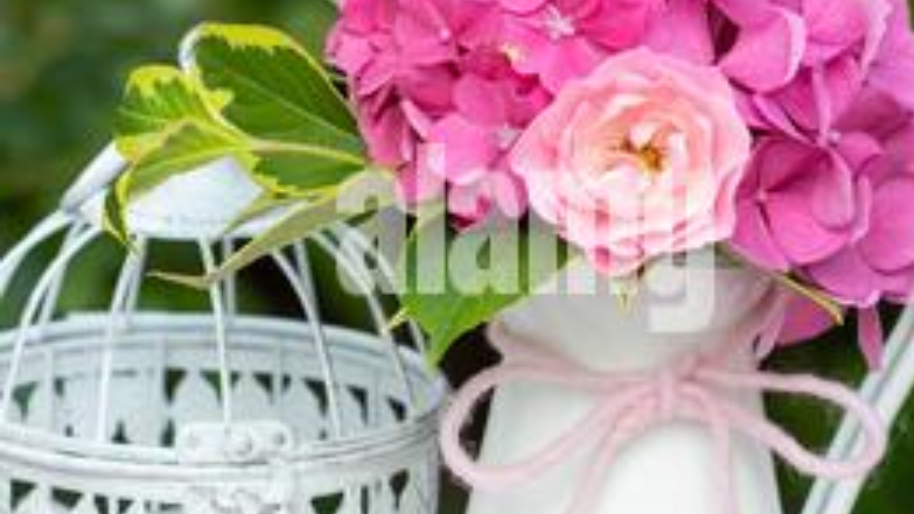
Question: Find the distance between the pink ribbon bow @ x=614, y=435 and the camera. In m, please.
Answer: Approximately 1.198 metres.

